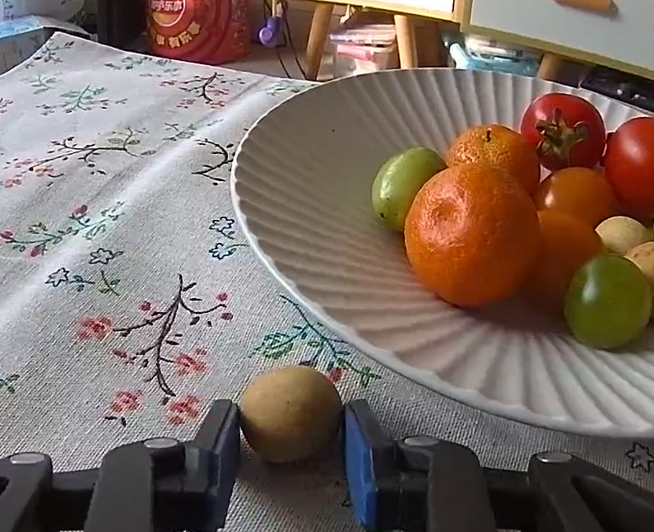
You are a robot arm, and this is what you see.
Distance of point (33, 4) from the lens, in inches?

50.0

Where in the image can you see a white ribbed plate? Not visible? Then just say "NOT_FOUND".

(317, 228)

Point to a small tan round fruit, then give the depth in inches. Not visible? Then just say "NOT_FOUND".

(291, 411), 5.4 inches

